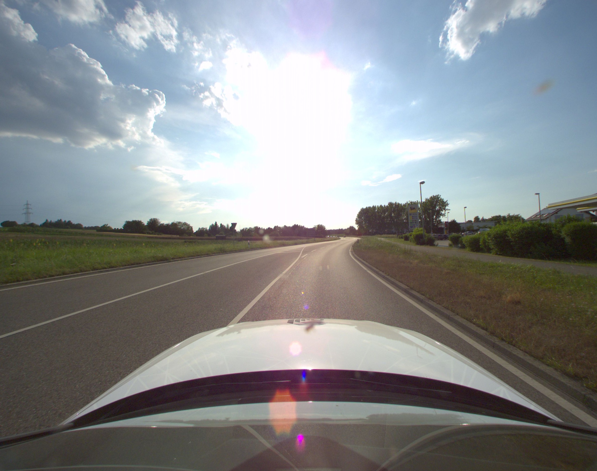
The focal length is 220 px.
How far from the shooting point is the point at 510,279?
603cm

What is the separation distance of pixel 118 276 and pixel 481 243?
20.6 metres

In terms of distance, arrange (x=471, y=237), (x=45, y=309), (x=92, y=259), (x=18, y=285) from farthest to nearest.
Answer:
1. (x=471, y=237)
2. (x=92, y=259)
3. (x=18, y=285)
4. (x=45, y=309)

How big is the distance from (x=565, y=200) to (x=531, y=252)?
35012 mm

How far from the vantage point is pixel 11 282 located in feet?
22.5

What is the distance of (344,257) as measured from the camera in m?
15.6

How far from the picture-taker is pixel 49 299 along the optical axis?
5.40m

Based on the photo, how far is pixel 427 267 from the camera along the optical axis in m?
9.05

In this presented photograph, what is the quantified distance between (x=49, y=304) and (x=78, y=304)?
0.66 m

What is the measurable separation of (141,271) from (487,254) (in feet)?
60.9

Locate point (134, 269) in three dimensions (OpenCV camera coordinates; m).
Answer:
(-7.88, 1.64, 10.47)

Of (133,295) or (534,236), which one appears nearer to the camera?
(133,295)

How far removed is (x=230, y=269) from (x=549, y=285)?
10.5 metres

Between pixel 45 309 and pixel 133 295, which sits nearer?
pixel 45 309

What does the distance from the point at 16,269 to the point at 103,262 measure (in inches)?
115

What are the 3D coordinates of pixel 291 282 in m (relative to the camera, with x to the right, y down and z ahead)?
(-0.39, 1.59, 7.49)

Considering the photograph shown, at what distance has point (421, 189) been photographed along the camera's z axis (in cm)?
2872

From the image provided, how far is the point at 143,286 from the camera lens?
269 inches

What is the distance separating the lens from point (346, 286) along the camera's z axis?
6.62m

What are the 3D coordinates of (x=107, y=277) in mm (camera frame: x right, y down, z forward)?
(-7322, 1606, 8393)

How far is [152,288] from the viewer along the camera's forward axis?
6.55 meters

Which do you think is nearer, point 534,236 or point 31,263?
point 31,263

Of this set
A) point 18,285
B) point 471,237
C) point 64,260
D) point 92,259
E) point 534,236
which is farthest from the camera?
point 471,237
